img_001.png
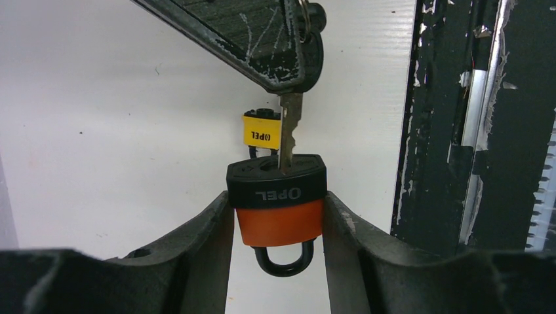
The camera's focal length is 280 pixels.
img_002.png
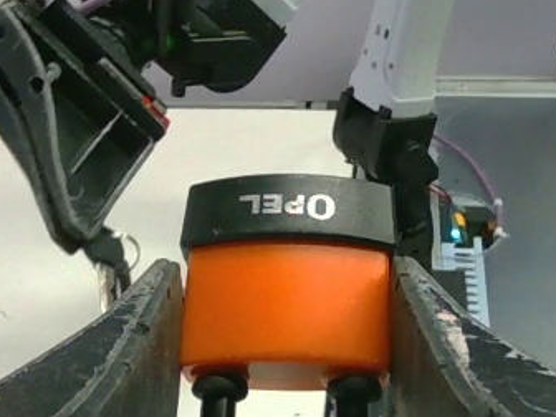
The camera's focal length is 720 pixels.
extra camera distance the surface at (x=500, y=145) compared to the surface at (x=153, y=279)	689 millimetres
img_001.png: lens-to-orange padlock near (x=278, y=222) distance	130 millimetres
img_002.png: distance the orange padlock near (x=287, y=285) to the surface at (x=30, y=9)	271 millimetres
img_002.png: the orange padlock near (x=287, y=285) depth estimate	139 millimetres
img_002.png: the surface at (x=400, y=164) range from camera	620 millimetres
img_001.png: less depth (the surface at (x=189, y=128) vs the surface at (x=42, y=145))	the surface at (x=189, y=128)
